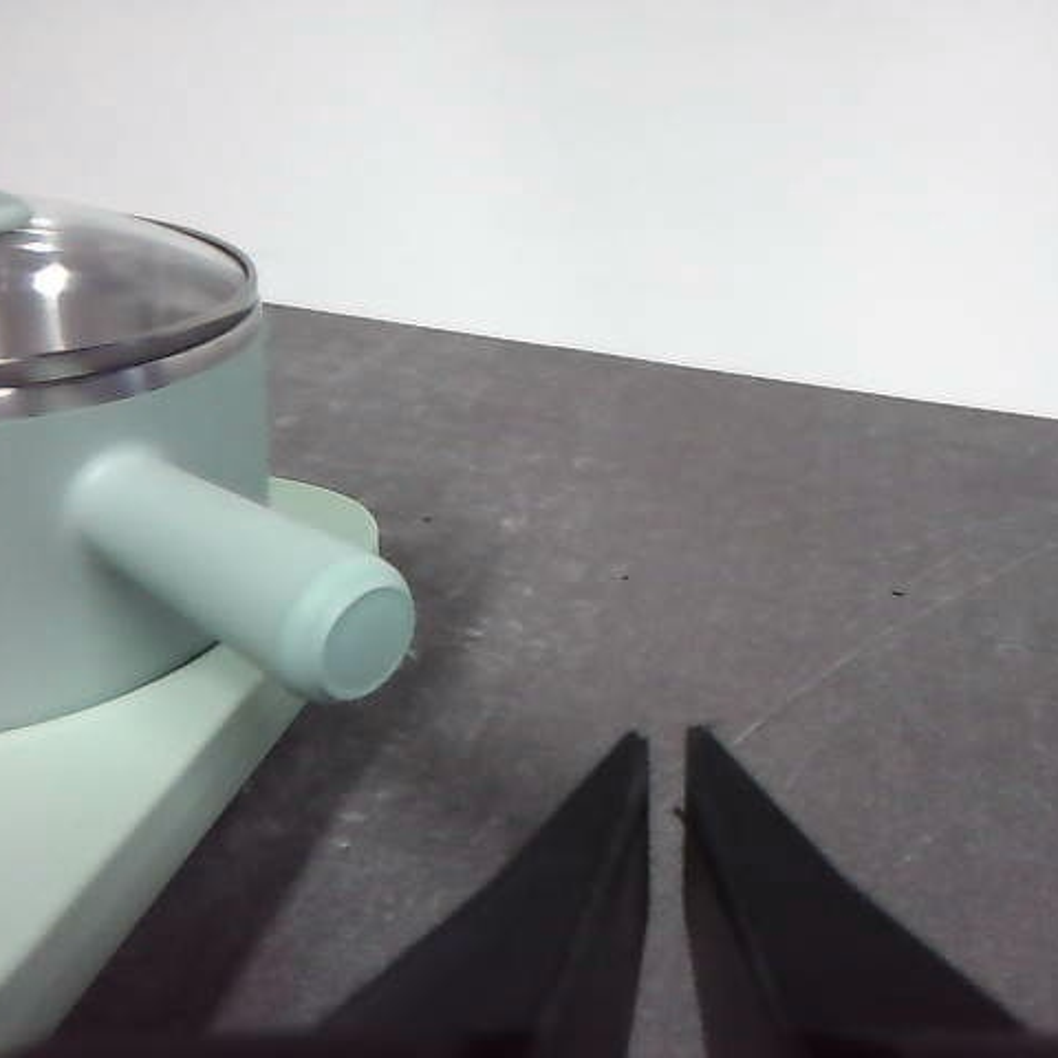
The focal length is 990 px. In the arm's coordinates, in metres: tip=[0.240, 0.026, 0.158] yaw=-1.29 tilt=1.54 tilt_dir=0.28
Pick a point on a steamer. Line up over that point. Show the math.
Steamer: at (73, 552)
Where the gripper would land: below the picture
Error right in the picture ≈ -0.135 m
Error up in the picture ≈ 0.110 m
Picture right, in the arm's axes = (cos(yaw), sin(yaw)) = (cos(-1.29), sin(-1.29)) = (0.277, -0.961)
Picture up, in the arm's axes = (-sin(yaw), cos(yaw)) = (0.961, 0.277)
Move = error right × picture right + error up × picture up = -0.135 × (0.277, -0.961) + 0.110 × (0.961, 0.277) = (0.068, 0.160) m
Target = tip + move = (0.240, 0.026) + (0.068, 0.160) = (0.308, 0.186) m
Length of the move = √(0.068² + 0.160²) = 0.174 m
Lined up to begin with (within 0.02 m)? 0.174 ≥ 0.02, so no
